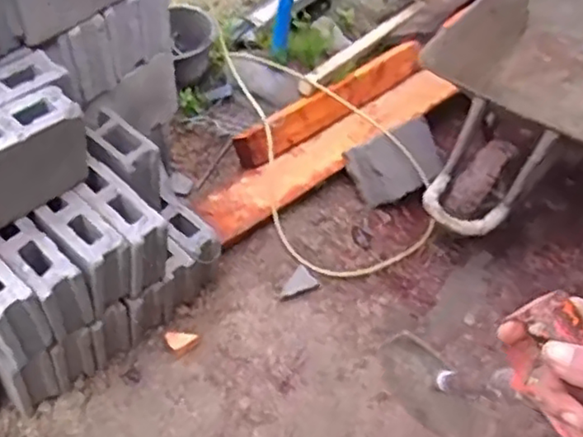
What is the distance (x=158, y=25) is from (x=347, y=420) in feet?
3.554

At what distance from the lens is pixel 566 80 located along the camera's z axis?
2188mm

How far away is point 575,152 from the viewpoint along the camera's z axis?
7.686 ft

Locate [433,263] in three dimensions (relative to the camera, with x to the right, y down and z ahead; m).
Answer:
(0.419, 0.137, 1.995)

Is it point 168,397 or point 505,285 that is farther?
point 505,285

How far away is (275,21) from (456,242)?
952 mm

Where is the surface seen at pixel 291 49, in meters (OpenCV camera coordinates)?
(-0.006, -0.585, 2.295)

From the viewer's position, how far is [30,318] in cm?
120.7

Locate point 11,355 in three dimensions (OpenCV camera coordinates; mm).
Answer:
(-561, 275, 1238)

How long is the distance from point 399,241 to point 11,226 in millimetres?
1164

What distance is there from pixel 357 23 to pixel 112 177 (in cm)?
147.8

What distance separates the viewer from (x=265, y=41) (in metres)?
2.284

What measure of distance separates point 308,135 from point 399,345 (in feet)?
3.208

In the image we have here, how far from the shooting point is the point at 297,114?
2.007 meters

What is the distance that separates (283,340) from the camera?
1.670 meters

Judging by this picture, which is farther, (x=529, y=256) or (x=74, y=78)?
(x=529, y=256)

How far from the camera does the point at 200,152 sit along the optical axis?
2026 mm

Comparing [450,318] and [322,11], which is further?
[322,11]

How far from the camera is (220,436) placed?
1.477 meters

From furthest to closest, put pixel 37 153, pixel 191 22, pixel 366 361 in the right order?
pixel 191 22 → pixel 366 361 → pixel 37 153

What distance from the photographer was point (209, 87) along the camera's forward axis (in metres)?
2.166

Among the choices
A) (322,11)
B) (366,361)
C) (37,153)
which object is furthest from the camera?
(322,11)

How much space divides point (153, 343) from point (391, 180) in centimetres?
89.7
